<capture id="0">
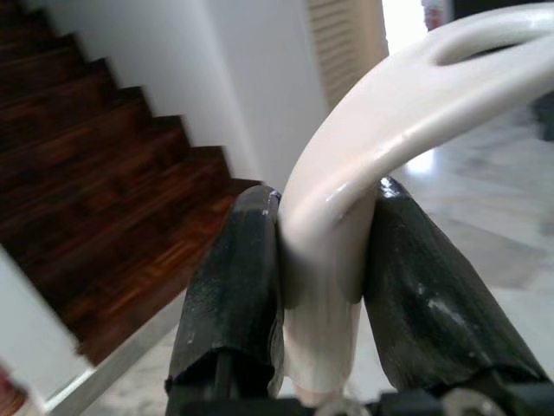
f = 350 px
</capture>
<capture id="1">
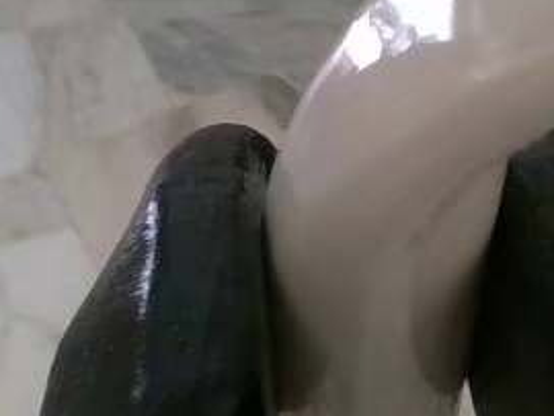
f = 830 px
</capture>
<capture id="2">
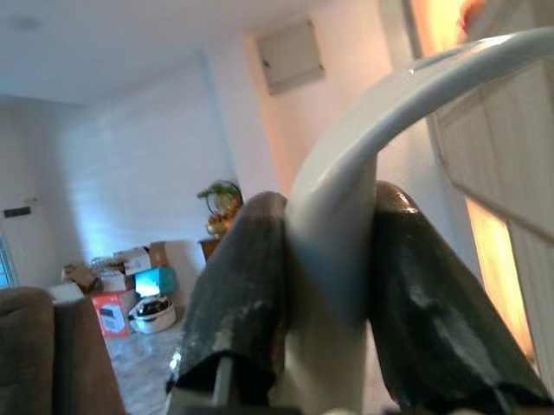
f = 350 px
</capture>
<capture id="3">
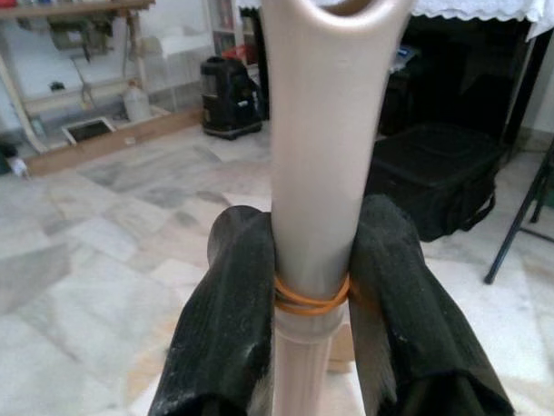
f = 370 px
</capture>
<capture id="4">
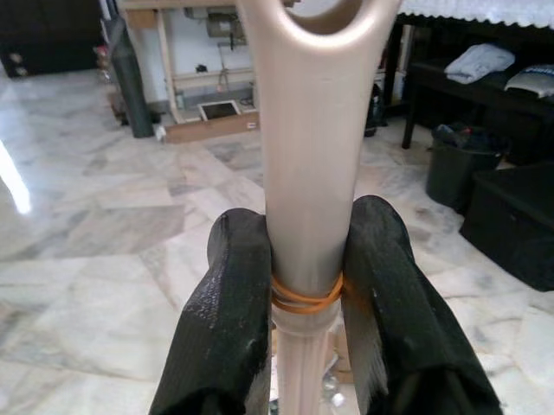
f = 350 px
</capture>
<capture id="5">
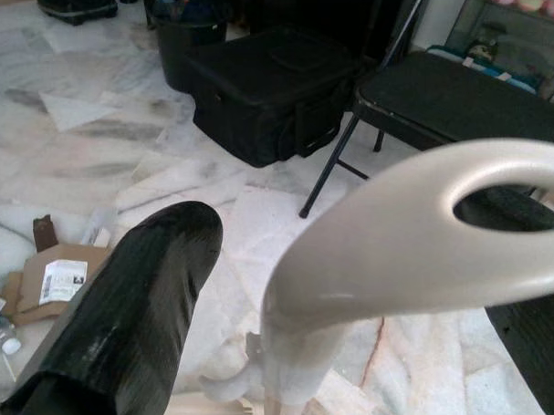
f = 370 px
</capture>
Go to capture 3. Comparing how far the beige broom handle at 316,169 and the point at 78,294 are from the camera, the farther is the point at 78,294.
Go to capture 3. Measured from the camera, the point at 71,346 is 0.98 m away.
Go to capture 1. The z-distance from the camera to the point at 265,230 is 0.07 m.
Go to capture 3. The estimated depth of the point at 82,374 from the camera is 0.92 m.
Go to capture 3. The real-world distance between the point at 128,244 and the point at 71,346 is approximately 0.39 m.
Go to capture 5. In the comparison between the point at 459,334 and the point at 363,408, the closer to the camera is the point at 363,408.
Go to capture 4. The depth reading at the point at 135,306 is 1.03 m.
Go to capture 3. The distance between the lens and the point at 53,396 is 0.88 m.
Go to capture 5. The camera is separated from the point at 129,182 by 1.02 m.
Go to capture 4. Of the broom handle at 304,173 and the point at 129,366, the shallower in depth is the broom handle at 304,173.
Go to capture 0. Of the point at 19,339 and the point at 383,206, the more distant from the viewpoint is the point at 19,339.
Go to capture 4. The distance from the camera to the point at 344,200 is 0.08 m.
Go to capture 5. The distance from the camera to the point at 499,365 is 0.84 m.
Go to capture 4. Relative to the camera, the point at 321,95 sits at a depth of 0.06 m.
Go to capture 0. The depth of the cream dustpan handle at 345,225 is 0.06 m.
